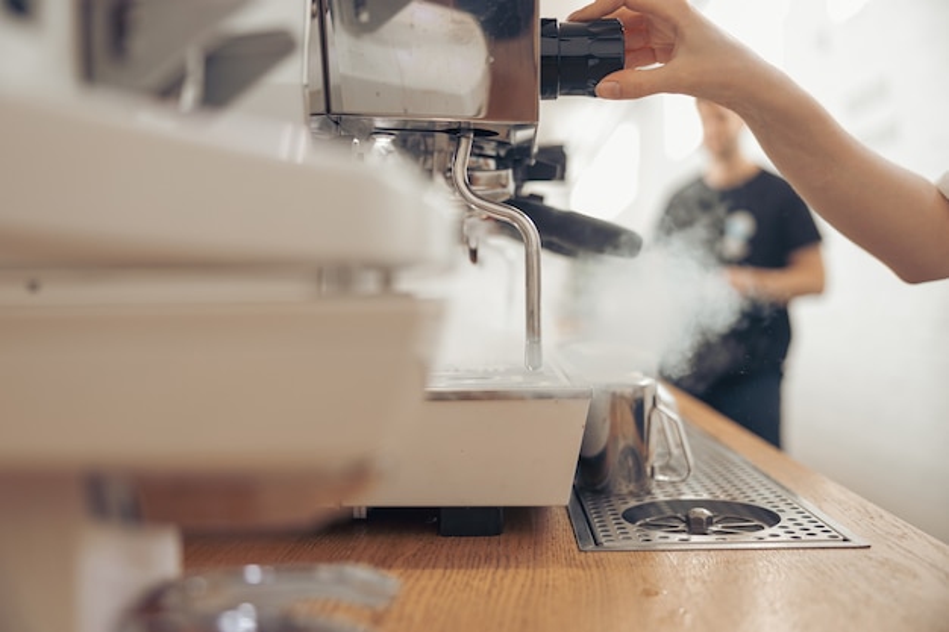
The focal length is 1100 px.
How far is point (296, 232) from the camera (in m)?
0.500
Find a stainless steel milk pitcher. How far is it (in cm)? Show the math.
Location: (631, 440)
Edge pixels: (622, 493), (643, 376)
Size in pixels = √((643 - 622)² + (493 - 376)²) = 119 px
True size ≈ 9.8 cm
Distance from the camera = focal length · true size / size in pixels = 1100 · 9.8 / 119 = 90.6 cm
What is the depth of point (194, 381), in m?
0.507
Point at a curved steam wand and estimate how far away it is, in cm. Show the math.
Location: (525, 234)
Edge pixels: (461, 134), (540, 367)
Size in pixels = √((540 - 461)² + (367 - 134)²) = 246 px
True size ≈ 18.3 cm
Distance from the camera = focal length · true size / size in pixels = 1100 · 18.3 / 246 = 81.8 cm
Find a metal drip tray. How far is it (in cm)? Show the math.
Location: (707, 511)
Edge pixels: (567, 508), (867, 544)
Size in pixels = √((867 - 567)² + (544 - 508)²) = 302 px
True size ≈ 23.9 cm
Distance from the camera = focal length · true size / size in pixels = 1100 · 23.9 / 302 = 87.1 cm
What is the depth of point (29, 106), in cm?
48.3
